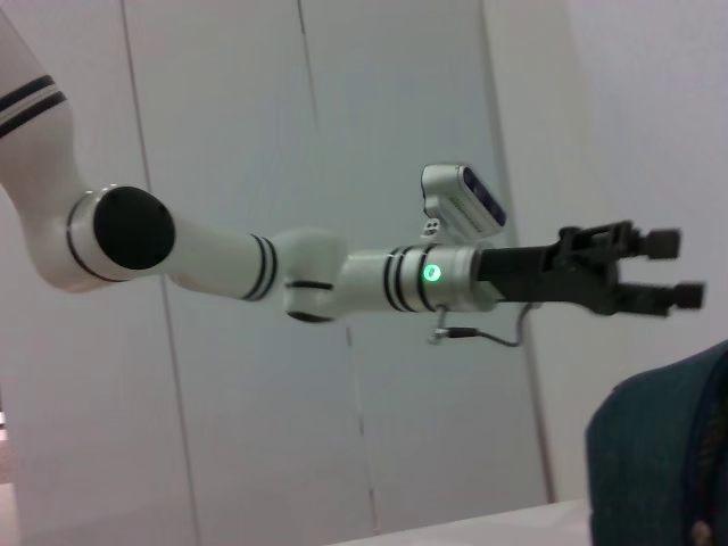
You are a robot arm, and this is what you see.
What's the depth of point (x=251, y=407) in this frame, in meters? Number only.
1.46

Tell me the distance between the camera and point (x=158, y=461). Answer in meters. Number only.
1.45

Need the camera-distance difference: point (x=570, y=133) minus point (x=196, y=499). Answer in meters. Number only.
-0.31

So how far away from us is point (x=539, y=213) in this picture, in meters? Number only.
1.30

